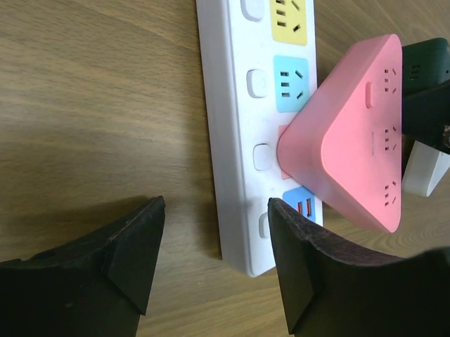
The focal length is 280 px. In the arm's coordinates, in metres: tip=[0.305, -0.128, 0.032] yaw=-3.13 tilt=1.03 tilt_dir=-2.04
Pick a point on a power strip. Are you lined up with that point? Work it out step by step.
Power strip: pixel (258, 43)
Going straight down, the gripper lands at: (192, 198)
Error right in the picture ≈ 0.023 m
Error up in the picture ≈ 0.089 m
Picture right, in the arm's axes = (cos(yaw), sin(yaw)) = (cos(-3.13), sin(-3.13)) = (-1.000, -0.012)
Picture up, in the arm's axes = (-sin(yaw), cos(yaw)) = (0.012, -1.000)
Move = error right × picture right + error up × picture up = 0.023 × (-1.000, -0.012) + 0.089 × (0.012, -1.000) = (-0.022, -0.089) m
Target = tip + move = (0.305, -0.128) + (-0.022, -0.089) = (0.283, -0.217) m
Distance to move = √((-0.022)² + (-0.089)²) = 0.092 m
Lined up (within 0.02 m)? 0.092 ≥ 0.02, so no
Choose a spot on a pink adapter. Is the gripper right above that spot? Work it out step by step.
Pink adapter: pixel (339, 147)
Going straight down, the gripper lands at: (192, 198)
Error right in the picture ≈ 0.061 m
Error up in the picture ≈ 0.030 m
Picture right, in the arm's axes = (cos(yaw), sin(yaw)) = (cos(-3.13), sin(-3.13)) = (-1.000, -0.012)
Picture up, in the arm's axes = (-sin(yaw), cos(yaw)) = (0.012, -1.000)
Move = error right × picture right + error up × picture up = 0.061 × (-1.000, -0.012) + 0.030 × (0.012, -1.000) = (-0.061, -0.031) m
Target = tip + move = (0.305, -0.128) + (-0.061, -0.031) = (0.244, -0.159) m
Distance to move = √((-0.061)² + (-0.031)²) = 0.068 m
Lined up (within 0.02 m)? 0.068 ≥ 0.02, so no
